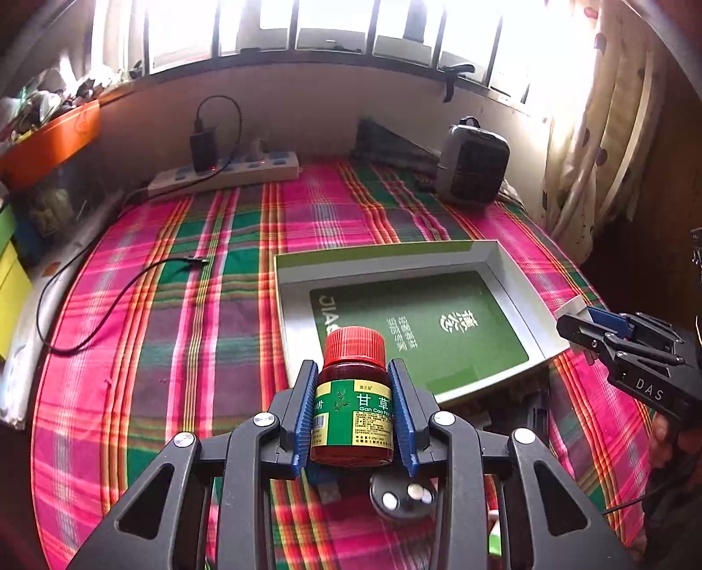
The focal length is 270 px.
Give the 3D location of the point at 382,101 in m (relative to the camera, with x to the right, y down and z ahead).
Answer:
(0.061, -0.374, 0.414)

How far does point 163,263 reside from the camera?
0.800 feet

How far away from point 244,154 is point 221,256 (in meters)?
0.247

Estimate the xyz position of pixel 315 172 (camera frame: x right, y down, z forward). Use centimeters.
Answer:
(-5.9, -21.1, 41.9)

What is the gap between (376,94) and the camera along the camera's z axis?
402 millimetres

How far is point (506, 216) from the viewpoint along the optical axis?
41.6 centimetres

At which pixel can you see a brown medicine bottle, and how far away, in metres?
[353,407], 0.089 metres

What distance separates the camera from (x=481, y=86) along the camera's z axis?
0.403 metres

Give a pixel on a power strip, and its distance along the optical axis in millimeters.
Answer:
[228, 173], 353 millimeters

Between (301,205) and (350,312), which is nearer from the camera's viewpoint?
(350,312)

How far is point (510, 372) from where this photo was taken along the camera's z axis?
0.204m

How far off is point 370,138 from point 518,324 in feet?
1.370

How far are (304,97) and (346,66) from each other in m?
0.098

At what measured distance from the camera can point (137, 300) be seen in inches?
8.22

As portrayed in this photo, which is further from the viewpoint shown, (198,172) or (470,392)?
(198,172)

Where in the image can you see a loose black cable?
(114, 302)

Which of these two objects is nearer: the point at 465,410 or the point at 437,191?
the point at 465,410

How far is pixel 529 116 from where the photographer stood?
45.7cm

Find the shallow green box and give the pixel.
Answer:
(504, 267)

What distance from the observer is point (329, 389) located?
0.315 feet

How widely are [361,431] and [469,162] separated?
0.397 metres
